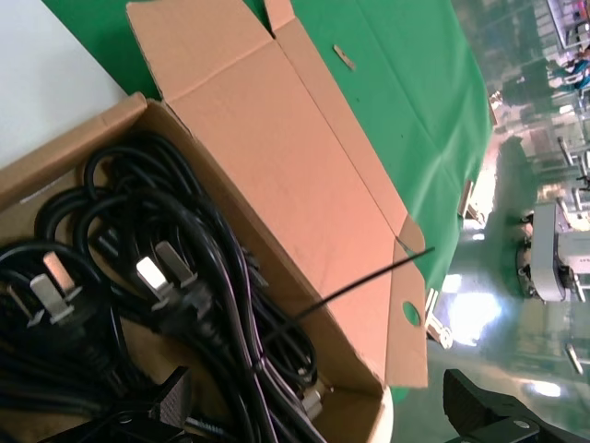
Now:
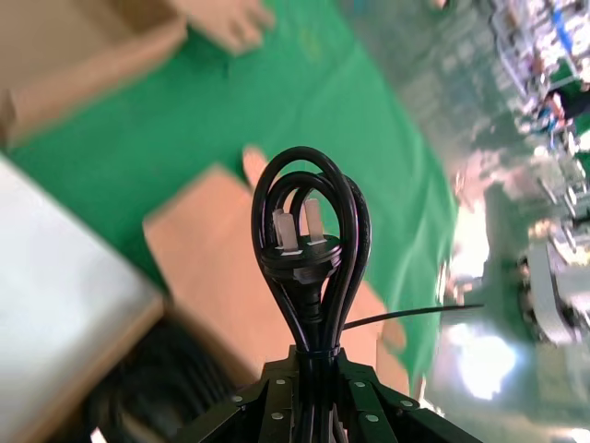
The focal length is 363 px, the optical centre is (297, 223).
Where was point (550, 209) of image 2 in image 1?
[565, 171]
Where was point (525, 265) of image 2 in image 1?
[530, 223]
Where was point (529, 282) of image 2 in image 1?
[530, 240]
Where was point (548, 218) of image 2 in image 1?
[560, 180]
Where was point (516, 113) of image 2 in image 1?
[550, 64]
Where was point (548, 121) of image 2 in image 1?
[583, 77]
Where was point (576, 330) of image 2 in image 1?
[567, 291]
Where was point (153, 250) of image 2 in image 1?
[143, 38]
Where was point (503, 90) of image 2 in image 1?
[542, 37]
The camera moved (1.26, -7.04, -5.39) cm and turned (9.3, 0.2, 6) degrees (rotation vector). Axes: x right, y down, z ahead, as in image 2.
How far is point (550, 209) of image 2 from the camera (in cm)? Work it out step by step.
Match in image 1: (565, 171)
Lens distortion: small
With the camera's turn undone = (565, 171) rotated by (-9.3, -0.2, -6) degrees = (555, 203)
Parallax in y = 203 - 209 = -6 px, too small to triangulate
Depth by eye ≈ 447.9 cm
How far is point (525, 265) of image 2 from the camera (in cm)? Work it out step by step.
Match in image 1: (530, 223)
Lens distortion: small
With the camera's turn undone = (530, 223) rotated by (-9.3, -0.2, -6) degrees = (532, 258)
Parallax in x = 532 - 525 = 7 px, too small to triangulate
Depth by eye ≈ 309.5 cm
